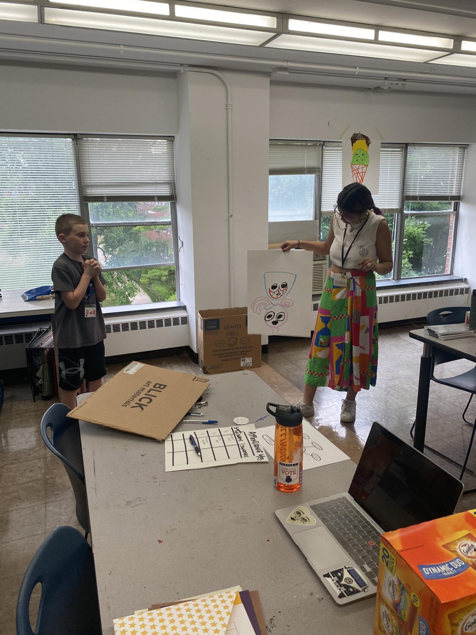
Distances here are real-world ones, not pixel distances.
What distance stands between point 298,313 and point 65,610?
157 centimetres

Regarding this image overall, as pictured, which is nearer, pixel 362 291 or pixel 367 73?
pixel 362 291

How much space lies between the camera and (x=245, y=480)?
129 cm

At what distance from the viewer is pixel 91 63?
361 cm

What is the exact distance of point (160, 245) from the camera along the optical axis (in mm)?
4680

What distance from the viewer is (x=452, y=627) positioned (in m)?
0.65

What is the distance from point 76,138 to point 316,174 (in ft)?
8.34

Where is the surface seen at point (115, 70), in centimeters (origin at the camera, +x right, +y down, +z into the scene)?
(-107, -216, 393)

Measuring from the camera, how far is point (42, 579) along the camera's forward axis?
974 mm

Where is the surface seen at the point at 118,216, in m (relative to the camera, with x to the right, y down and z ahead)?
(-1.18, -0.99, 4.44)

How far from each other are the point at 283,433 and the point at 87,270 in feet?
6.25

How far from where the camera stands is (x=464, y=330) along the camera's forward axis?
103 inches

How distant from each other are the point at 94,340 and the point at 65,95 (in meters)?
2.34

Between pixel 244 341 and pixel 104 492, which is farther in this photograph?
pixel 244 341

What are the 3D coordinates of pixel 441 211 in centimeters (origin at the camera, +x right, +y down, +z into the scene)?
(266, -138, 586)

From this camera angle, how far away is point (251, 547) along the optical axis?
3.41ft

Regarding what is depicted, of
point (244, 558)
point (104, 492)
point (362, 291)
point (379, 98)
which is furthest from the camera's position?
point (379, 98)

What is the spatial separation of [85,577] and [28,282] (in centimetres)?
361

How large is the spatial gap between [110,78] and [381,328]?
4008mm

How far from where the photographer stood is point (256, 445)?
1476 mm

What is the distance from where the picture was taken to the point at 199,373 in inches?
164

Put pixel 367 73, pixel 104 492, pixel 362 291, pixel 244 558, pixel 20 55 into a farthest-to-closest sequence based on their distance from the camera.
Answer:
pixel 367 73
pixel 20 55
pixel 362 291
pixel 104 492
pixel 244 558

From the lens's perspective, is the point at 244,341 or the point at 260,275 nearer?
the point at 260,275
